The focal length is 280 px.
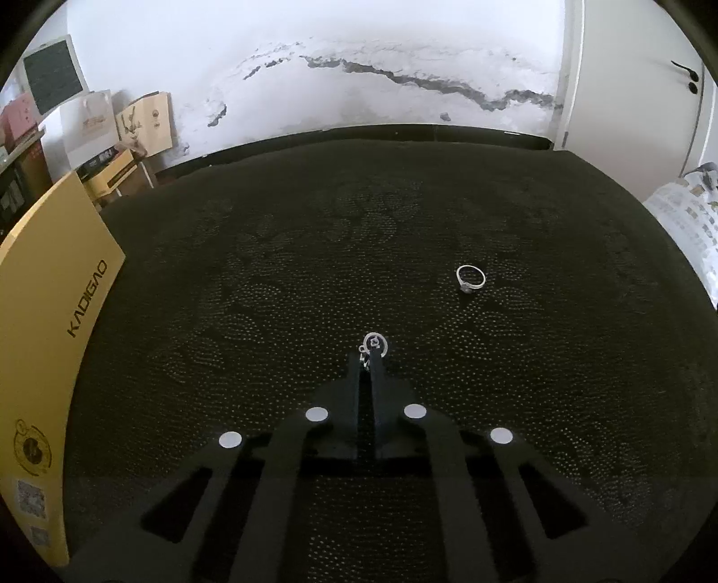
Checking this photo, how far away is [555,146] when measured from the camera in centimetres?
124.1

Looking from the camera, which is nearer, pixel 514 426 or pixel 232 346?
pixel 514 426

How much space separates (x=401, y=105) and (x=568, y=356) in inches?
57.91

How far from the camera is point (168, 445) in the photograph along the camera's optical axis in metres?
0.109

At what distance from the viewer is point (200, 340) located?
5.99 inches

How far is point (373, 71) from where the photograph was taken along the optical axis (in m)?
1.038

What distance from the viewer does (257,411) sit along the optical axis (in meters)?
0.125

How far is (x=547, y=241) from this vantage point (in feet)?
0.634

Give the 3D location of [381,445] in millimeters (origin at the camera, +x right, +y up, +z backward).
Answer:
(6, -43, -68)

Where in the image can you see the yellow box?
[54, 323]

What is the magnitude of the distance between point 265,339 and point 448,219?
16.4 cm

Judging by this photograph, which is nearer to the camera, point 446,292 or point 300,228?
point 446,292

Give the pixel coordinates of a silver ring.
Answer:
(470, 278)

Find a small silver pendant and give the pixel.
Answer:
(374, 343)

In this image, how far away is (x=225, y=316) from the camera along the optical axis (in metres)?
0.163

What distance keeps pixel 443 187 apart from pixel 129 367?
0.305 meters

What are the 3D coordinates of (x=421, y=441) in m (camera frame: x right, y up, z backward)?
(0.017, -0.042, -0.068)

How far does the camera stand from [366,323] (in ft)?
0.511

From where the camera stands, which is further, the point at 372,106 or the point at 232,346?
the point at 372,106

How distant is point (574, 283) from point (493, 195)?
11.7cm

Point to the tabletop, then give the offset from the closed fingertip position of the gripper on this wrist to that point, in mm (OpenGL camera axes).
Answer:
(269, 278), offset (-61, 43, -50)
